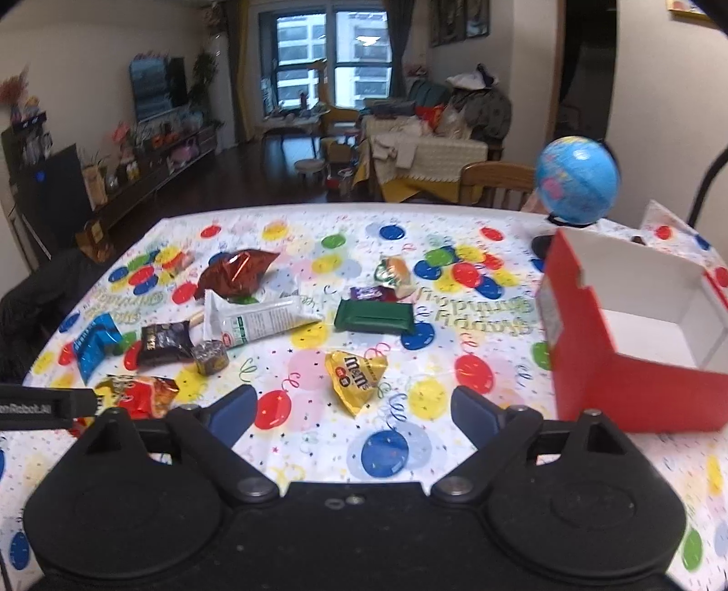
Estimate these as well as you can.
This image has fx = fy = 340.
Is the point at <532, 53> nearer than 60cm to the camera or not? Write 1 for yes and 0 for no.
0
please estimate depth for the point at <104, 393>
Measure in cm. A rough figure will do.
~22cm.
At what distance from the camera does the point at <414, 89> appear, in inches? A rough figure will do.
~139in.
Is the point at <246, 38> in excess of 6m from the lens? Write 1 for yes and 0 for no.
0
